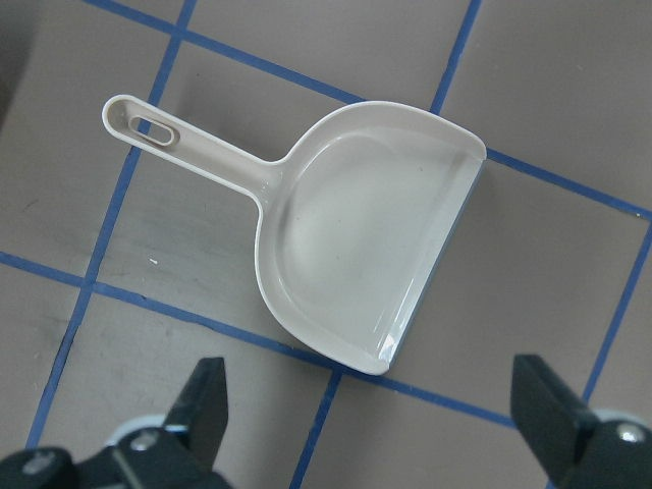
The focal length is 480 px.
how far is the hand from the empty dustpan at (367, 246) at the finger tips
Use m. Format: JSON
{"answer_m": 0.280}
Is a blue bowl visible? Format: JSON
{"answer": false}
